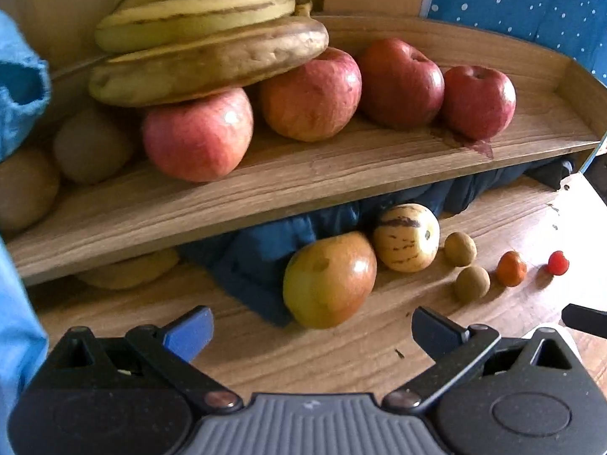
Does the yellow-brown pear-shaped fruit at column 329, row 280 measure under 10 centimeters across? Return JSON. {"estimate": true}
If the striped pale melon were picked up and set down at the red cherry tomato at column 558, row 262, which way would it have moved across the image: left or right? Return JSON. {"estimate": "right"}
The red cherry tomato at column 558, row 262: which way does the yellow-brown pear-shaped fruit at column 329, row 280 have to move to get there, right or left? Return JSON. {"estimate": "right"}
